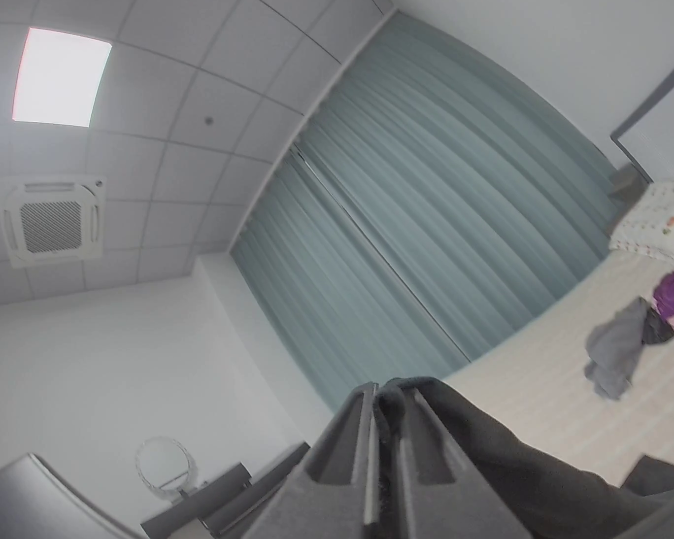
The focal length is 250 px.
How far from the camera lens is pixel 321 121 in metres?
2.23

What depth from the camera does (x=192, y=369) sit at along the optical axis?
2.48 metres

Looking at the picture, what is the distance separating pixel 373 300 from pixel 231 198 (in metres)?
1.85

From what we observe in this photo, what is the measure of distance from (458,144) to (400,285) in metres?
1.16

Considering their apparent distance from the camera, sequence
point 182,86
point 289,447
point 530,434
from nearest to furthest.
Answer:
point 530,434
point 182,86
point 289,447

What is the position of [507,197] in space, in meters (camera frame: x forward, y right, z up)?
(1.428, 1.129, 0.480)

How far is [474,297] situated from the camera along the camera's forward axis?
1652mm

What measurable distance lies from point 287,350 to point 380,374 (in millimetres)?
1186

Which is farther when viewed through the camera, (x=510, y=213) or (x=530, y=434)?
(x=510, y=213)

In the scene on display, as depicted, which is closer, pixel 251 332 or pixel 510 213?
pixel 510 213

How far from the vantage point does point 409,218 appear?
6.125 feet

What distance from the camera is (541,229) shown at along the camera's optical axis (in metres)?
1.32

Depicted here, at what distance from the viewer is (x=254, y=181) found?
2.65m

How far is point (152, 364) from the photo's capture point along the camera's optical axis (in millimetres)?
2274

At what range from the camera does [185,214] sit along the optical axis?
2.40 metres

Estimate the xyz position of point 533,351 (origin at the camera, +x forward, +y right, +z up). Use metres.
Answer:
(0.904, 0.859, -0.383)

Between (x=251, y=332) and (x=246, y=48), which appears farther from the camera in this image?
(x=251, y=332)

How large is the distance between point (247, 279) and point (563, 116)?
353.4cm

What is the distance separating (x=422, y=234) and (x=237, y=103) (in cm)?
182.2

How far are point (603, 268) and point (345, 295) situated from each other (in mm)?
1929

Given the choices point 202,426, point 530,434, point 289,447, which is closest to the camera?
point 530,434

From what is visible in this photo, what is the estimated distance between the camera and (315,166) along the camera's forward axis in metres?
2.34

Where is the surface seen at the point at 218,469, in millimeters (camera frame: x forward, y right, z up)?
(1962, -1160, -1844)
